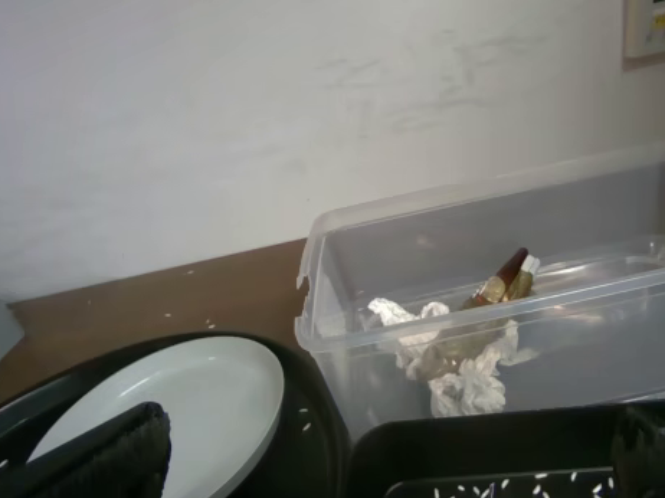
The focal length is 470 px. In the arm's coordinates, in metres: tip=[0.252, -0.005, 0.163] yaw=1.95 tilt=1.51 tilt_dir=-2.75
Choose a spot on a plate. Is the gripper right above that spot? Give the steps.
Plate: pixel (212, 379)
Where the gripper would land: below the picture
Offset right in the picture ~ -0.188 m
Offset up in the picture ~ 0.231 m
Picture right, in the arm's axes = (cos(yaw), sin(yaw)) = (cos(1.95), sin(1.95)) = (-0.370, 0.929)
Picture up, in the arm's axes = (-sin(yaw), cos(yaw)) = (-0.929, -0.370)
Move = offset right * picture right + offset up * picture up = -0.188 * (-0.370, 0.929) + 0.231 * (-0.929, -0.370) = (-0.145, -0.260) m
Target = tip + move = (0.252, -0.005) + (-0.145, -0.260) = (0.107, -0.265) m
Distance to move = sqrt((-0.145)**2 + (-0.260)**2) = 0.298 m
Lined up (within 0.02 m)? 0.298 >= 0.02, so no
